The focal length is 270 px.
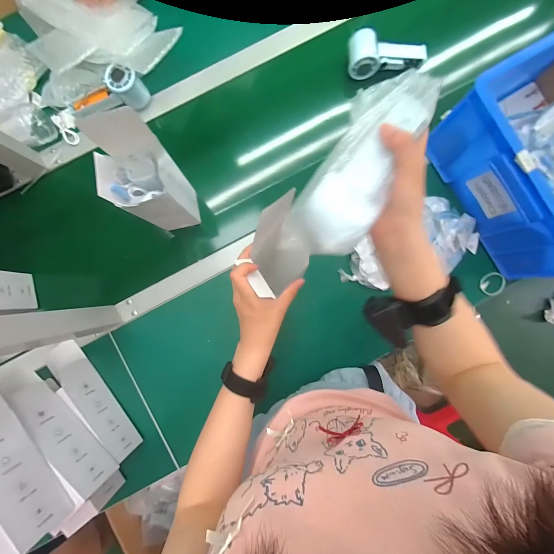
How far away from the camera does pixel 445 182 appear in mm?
523

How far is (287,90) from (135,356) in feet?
3.089

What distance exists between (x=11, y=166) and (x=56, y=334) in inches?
13.70

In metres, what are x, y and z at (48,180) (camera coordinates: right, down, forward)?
(-0.462, -0.196, 0.538)

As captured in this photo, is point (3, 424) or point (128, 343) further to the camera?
point (128, 343)

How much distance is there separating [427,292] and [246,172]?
2.967 feet

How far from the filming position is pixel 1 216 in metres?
0.542

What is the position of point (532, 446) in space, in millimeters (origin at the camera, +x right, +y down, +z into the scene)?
(175, 117, 183)

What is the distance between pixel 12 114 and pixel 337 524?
2.460 ft

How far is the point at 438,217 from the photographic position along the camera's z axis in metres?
0.507

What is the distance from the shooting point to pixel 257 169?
39.58 inches

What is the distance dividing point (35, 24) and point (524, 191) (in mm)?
945

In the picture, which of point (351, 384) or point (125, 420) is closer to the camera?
point (351, 384)

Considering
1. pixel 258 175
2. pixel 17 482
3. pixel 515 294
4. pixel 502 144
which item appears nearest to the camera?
pixel 17 482

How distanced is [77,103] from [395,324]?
0.682 m

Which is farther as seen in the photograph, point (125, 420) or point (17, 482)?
point (125, 420)

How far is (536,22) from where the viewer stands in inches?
32.52

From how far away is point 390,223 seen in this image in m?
0.255

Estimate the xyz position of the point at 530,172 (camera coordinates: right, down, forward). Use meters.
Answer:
(0.356, -0.146, 0.374)

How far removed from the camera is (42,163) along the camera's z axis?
20.73 inches

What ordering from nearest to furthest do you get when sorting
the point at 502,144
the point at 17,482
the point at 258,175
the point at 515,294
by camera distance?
1. the point at 17,482
2. the point at 502,144
3. the point at 258,175
4. the point at 515,294

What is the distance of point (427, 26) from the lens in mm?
1062

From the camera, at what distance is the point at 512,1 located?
34.17 inches
